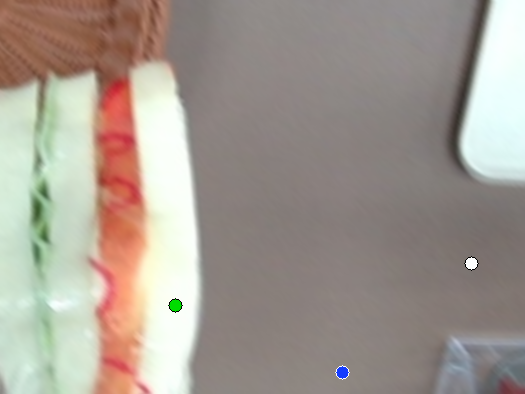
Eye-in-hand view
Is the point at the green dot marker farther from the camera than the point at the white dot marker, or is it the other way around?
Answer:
The point at the white dot marker.
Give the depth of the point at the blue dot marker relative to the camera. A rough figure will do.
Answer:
63 centimeters.
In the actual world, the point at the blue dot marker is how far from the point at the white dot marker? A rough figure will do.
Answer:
15 centimeters.
